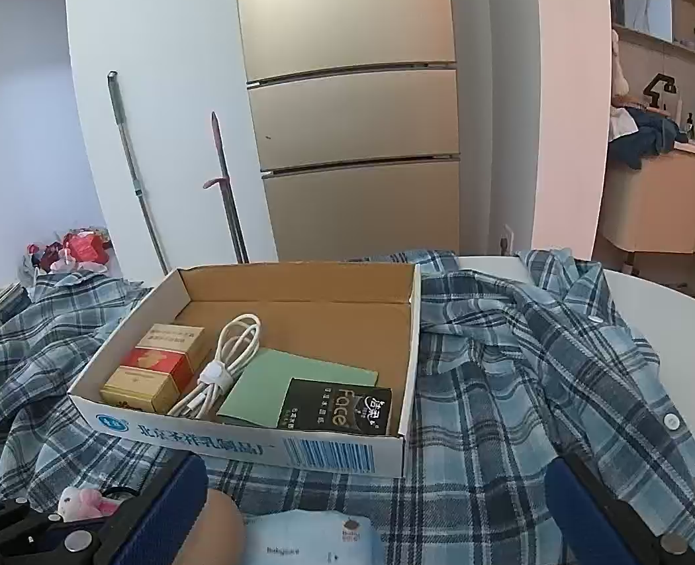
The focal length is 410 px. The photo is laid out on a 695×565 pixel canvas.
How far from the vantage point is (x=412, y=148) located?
1.00 m

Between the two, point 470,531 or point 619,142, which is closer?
point 470,531

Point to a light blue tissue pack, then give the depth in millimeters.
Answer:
(311, 558), 142 millimeters

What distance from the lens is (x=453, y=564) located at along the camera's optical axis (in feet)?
0.52

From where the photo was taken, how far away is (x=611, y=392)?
0.635 ft

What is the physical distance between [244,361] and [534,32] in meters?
1.17

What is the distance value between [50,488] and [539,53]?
130.4cm

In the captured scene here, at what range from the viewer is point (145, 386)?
265mm

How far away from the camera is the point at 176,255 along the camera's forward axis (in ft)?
5.71

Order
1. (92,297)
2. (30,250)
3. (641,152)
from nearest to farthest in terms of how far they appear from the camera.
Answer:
(92,297)
(641,152)
(30,250)

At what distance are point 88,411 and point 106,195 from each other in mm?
1716

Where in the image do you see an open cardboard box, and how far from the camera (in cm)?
[255, 449], 21.6 cm

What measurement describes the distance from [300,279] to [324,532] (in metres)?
0.25

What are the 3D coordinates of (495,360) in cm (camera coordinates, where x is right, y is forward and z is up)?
(10.8, 28.1, -5.6)

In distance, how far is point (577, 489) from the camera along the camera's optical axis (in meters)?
0.08

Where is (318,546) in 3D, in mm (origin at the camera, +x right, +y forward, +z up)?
(-14, 146, -111)

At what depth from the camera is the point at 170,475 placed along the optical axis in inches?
3.49

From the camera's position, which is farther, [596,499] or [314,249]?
[314,249]

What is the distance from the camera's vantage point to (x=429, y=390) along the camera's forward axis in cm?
27.0
